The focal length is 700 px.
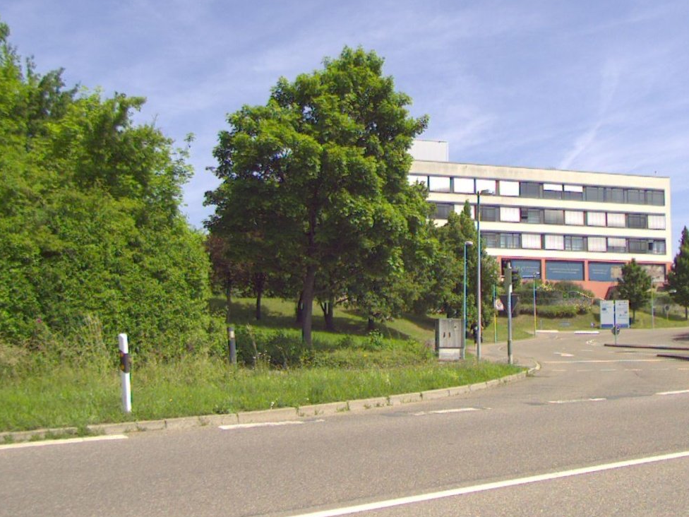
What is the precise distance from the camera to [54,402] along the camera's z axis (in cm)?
863

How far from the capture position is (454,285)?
6362 cm

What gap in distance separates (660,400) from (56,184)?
15.0 meters

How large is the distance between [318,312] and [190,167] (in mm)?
36028

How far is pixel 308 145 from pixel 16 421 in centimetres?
1280

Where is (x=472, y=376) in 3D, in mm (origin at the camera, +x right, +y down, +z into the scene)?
(2620, 2336, 14250)

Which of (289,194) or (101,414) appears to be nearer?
(101,414)

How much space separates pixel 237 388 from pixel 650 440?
5.55 m

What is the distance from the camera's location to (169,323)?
1648 cm

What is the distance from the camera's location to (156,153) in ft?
64.6

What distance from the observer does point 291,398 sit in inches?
389

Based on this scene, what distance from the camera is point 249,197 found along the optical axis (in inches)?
777

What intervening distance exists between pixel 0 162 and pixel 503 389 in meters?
11.5

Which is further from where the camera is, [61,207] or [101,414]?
[61,207]

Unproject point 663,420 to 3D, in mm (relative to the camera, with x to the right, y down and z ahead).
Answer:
(4110, 2015, 8949)

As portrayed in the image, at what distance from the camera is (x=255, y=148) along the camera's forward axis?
19.9m

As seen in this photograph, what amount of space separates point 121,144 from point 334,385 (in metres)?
10.1

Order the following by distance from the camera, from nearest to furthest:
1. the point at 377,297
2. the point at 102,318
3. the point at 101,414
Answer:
the point at 101,414
the point at 102,318
the point at 377,297

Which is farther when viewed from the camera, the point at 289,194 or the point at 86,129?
the point at 289,194

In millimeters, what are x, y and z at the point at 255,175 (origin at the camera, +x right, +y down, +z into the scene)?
(-2564, -2264, 19944)

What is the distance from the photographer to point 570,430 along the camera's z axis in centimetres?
827

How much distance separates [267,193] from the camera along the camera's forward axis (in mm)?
19641

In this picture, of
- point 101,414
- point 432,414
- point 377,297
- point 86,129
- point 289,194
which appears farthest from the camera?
point 377,297
